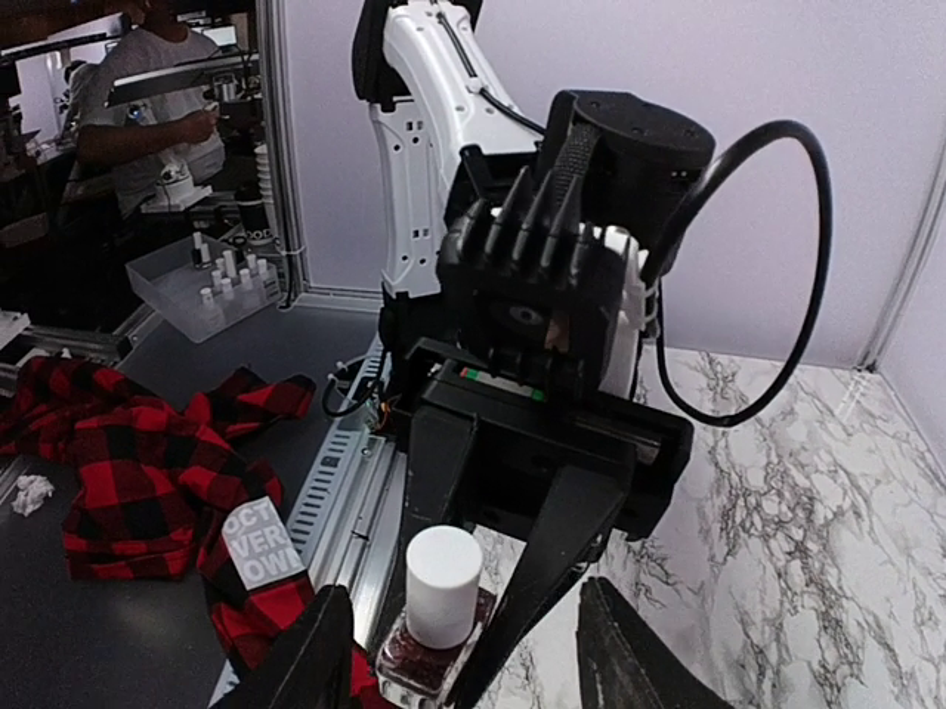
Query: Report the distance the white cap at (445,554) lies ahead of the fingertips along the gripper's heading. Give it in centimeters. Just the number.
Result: 0.7
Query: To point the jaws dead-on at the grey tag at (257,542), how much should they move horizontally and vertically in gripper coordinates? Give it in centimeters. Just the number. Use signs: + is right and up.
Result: -16.0, -20.7
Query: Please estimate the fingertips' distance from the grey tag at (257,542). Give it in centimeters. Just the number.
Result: 32.8
